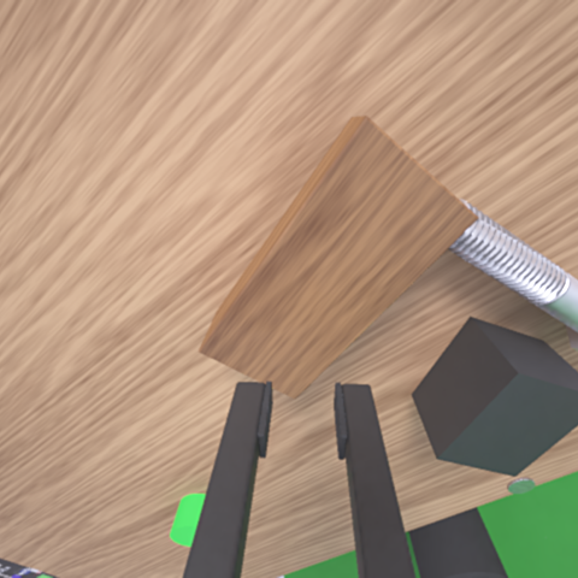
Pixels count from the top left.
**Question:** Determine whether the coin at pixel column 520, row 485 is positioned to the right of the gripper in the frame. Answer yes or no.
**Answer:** yes

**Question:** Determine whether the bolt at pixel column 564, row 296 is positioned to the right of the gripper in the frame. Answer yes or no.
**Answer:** yes

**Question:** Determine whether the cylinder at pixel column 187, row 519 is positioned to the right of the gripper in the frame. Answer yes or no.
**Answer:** no

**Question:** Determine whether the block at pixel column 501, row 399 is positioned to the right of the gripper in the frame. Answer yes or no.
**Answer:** yes

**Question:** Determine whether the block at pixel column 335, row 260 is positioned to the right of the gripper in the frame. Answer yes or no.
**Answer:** yes

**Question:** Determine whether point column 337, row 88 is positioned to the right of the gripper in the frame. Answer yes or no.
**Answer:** yes

